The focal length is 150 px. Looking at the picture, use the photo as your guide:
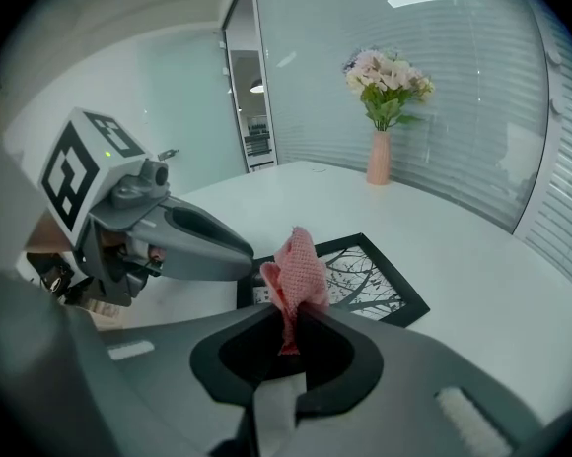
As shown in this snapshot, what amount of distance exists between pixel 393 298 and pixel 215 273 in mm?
153

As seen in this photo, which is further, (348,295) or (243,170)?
(243,170)

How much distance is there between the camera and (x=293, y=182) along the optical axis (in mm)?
395

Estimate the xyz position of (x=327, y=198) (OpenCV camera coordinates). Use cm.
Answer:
(8.5, -6.1, 29.1)

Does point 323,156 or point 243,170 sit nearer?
point 323,156

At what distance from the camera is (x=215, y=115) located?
125.3cm

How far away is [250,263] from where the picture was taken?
130 mm

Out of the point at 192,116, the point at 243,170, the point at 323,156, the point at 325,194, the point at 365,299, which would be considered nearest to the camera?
the point at 365,299

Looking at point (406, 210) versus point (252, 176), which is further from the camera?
point (252, 176)

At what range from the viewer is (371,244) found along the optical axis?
0.153 meters

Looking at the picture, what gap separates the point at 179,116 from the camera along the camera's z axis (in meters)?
1.087

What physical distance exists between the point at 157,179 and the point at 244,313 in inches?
5.46

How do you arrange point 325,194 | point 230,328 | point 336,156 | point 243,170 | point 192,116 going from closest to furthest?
point 230,328 → point 325,194 → point 336,156 → point 192,116 → point 243,170

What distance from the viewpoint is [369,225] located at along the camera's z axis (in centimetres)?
20.3

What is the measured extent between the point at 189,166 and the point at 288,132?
122.3cm

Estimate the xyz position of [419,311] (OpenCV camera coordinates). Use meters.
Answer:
(0.108, 0.068, 0.086)

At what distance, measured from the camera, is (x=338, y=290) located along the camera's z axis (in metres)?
0.122

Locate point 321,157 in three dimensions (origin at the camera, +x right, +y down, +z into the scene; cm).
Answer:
(14.9, -29.9, 57.8)

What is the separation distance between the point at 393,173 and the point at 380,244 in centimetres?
32.1

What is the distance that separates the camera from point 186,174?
136.6 cm

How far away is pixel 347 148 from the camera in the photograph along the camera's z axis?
458 millimetres

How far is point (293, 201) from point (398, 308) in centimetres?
24.8

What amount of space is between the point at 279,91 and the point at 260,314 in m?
0.915
